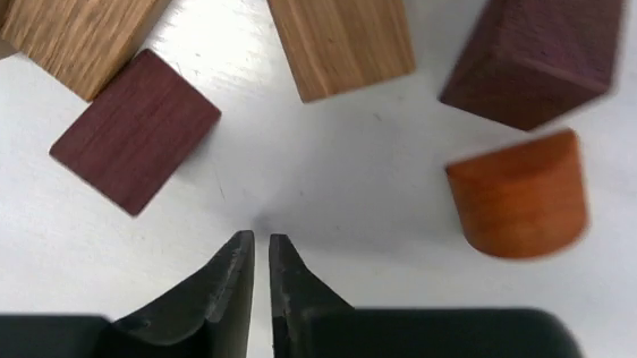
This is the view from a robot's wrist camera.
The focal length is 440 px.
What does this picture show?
It shows a black gripper over a pale surface with light brown, dark purple-brown and orange-brown blocks on it.
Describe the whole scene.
Several wooden-looking blocks lie on a pale, slightly shiny surface, with the black fingers of a gripper coming in from the bottom edge. Two blocks are light brown with visible grain, two are dark purple-brown, and an orange-brown piece with a rounded side sits on the right. The middle of the surface is clear.
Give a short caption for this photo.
Gripper above assorted wooden-looking blocks
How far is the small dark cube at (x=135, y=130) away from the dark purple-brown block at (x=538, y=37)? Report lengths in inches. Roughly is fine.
It comes to 4 inches.
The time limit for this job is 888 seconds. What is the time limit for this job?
888 seconds
